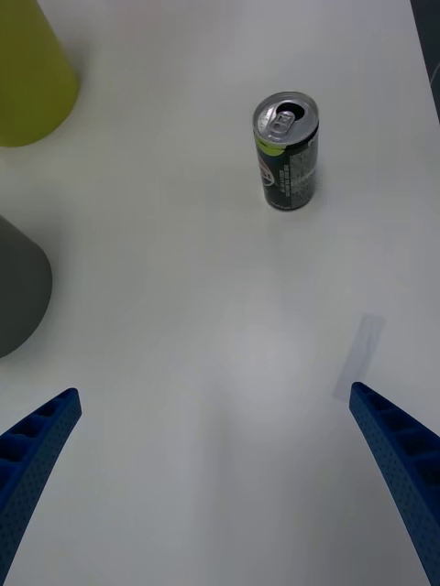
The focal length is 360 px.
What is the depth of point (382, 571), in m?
0.27
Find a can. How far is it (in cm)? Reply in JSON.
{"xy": [286, 133], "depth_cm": 28.1}
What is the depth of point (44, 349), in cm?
37.9
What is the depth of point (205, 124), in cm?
42.7
